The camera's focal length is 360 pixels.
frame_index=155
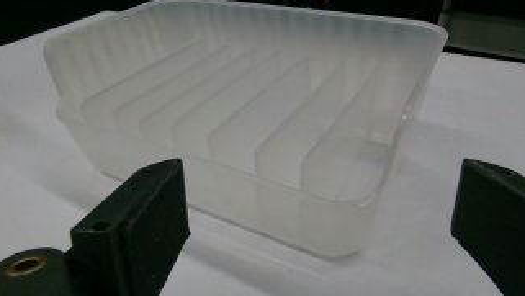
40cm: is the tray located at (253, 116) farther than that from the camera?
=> no
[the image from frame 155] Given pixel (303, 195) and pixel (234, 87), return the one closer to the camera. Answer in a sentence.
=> Comparing pixel (303, 195) and pixel (234, 87), the smaller distance from the camera belongs to pixel (303, 195).
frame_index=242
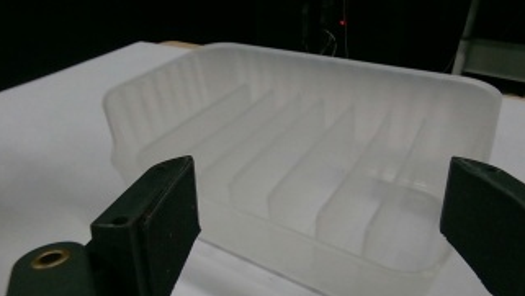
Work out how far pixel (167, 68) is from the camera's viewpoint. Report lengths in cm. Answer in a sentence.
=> From where the picture was taken, pixel (167, 68) is about 28.8cm away.
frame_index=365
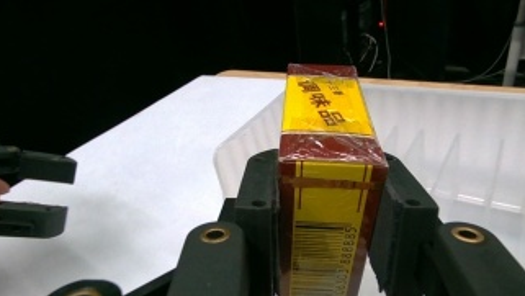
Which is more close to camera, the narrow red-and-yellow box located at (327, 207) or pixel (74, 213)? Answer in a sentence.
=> Out of the narrow red-and-yellow box located at (327, 207) and pixel (74, 213), closest to the camera is the narrow red-and-yellow box located at (327, 207).
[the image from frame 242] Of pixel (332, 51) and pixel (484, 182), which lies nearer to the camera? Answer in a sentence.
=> Checking pixel (332, 51) against pixel (484, 182), the one with less depth is pixel (484, 182).
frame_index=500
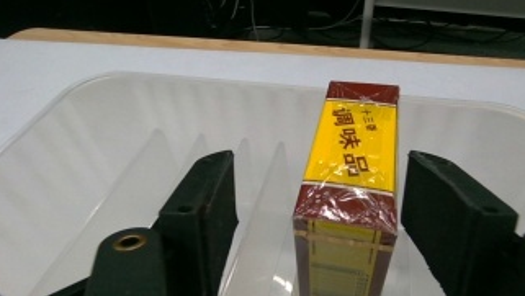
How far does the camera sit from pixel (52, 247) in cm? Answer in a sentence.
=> The distance between the lens and pixel (52, 247) is 18.6cm.
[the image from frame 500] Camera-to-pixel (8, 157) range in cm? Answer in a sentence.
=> The range from the camera to pixel (8, 157) is 16.8cm.
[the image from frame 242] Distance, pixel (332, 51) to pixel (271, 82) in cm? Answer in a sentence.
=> Pixel (332, 51) and pixel (271, 82) sit about 183.8cm from each other.
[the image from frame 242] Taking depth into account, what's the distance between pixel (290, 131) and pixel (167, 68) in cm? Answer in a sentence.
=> Going straight from pixel (290, 131) to pixel (167, 68) covers 11.5cm.
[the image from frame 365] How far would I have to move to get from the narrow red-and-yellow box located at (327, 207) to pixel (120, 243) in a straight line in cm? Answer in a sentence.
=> As the crow flies, the narrow red-and-yellow box located at (327, 207) to pixel (120, 243) is 29.4cm.
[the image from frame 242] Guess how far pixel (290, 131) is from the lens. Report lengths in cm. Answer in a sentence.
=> Measured from the camera, pixel (290, 131) is 24.6cm away.
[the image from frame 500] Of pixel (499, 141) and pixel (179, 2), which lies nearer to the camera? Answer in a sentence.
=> Of pixel (499, 141) and pixel (179, 2), the camera is closer to pixel (499, 141).
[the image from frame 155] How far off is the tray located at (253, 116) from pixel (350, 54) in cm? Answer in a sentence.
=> The Euclidean distance from pixel (350, 54) to the tray located at (253, 116) measures 9.2cm.
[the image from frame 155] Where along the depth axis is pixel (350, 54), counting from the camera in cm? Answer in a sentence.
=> From where the picture was taken, pixel (350, 54) is about 25.7cm away.
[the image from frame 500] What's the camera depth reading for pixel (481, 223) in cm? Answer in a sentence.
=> The camera sees pixel (481, 223) at a depth of 6.6cm.
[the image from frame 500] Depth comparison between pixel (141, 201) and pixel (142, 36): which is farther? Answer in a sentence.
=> Of pixel (141, 201) and pixel (142, 36), the more remote from the camera is pixel (142, 36).
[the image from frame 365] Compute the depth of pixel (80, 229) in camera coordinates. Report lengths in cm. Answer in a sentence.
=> The z-distance from the camera to pixel (80, 229) is 36.3cm.
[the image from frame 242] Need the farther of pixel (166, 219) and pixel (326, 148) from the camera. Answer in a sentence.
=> Out of pixel (166, 219) and pixel (326, 148), the one further from the camera is pixel (326, 148).
